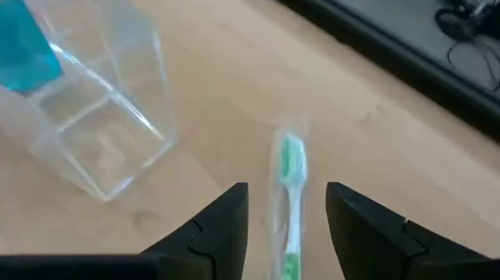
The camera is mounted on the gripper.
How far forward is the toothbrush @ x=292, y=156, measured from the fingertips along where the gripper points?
around 69 mm
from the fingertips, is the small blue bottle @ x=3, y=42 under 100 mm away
nope
